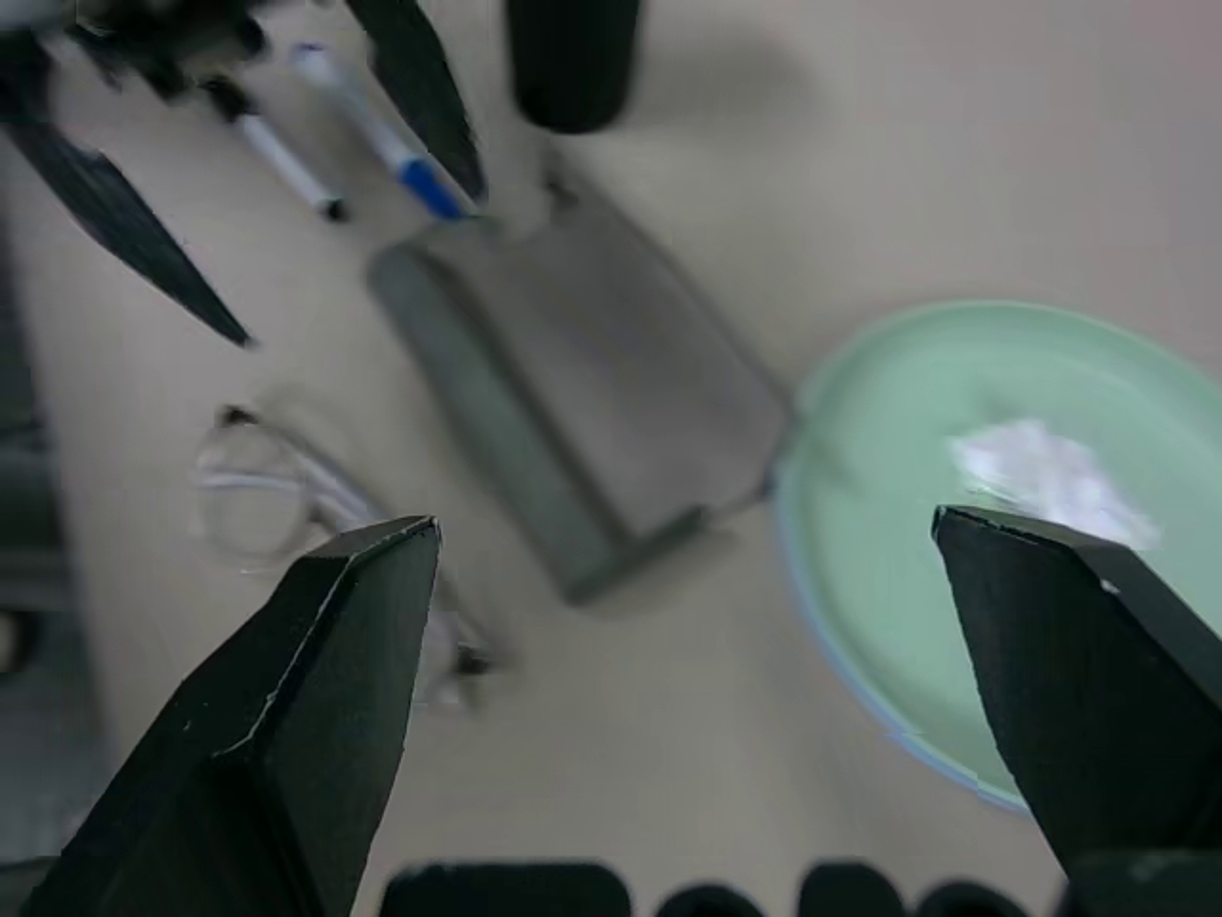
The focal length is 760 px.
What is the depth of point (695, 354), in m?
0.294
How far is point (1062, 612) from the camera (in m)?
0.076
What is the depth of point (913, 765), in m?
0.233
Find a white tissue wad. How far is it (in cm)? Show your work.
Pixel: (1045, 476)
Edge pixels: (963, 436), (1155, 523)
Span in pixels = √((1155 - 963)² + (523 - 436)²) = 211 px
Physical span ≈ 7.5 cm
Distance = focal length · physical span / span in pixels = 760 · 7.5 / 211 = 27.0 cm
